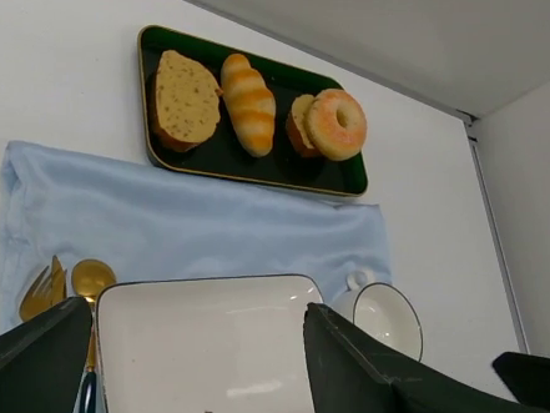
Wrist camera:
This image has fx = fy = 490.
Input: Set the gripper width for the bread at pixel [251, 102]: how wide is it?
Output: 57 millimetres
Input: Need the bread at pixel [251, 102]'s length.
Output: 127 millimetres
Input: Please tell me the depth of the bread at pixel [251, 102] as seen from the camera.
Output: 561 millimetres
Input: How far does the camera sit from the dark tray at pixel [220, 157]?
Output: 552 millimetres
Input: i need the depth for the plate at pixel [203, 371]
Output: 449 millimetres
